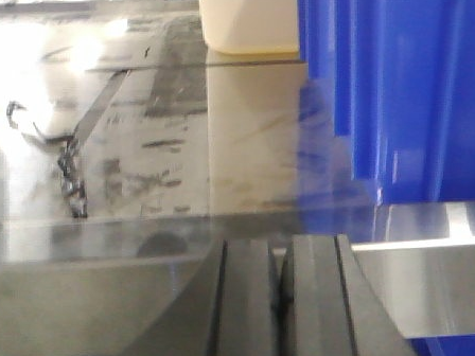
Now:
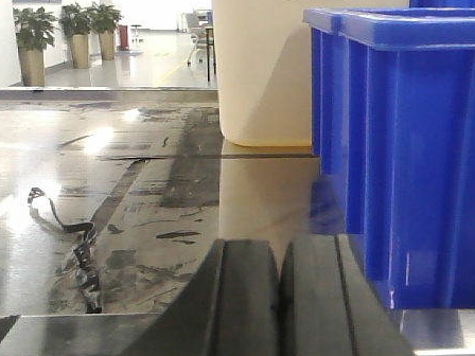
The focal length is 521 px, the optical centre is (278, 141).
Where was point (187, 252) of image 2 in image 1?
[173, 160]
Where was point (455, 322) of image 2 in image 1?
[442, 215]
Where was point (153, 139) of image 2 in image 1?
[134, 50]
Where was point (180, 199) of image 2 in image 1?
[165, 109]
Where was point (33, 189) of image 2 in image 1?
[11, 102]
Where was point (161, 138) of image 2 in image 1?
[143, 48]
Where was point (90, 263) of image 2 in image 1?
[75, 173]
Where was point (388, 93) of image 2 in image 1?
out of view
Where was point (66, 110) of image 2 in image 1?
[42, 23]
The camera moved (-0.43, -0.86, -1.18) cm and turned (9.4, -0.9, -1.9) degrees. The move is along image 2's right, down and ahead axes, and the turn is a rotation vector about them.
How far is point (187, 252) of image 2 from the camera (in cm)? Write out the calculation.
Same point in image 1: (173, 160)
Lens distortion: small
Without the rotation = (173, 160) rotated by (-9.4, 0.9, 1.9) degrees = (178, 243)
Shift in x = 178 - 187 = -9 px, too small to triangulate
Depth by eye ≈ 37.3 cm
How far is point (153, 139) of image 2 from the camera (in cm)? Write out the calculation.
Same point in image 1: (134, 50)
Lens distortion: small
Without the rotation = (134, 50) rotated by (-9.4, 0.9, 1.9) degrees = (147, 132)
Shift in y = 132 - 139 = -7 px, too small to triangulate
Depth by eye ≈ 65.9 cm
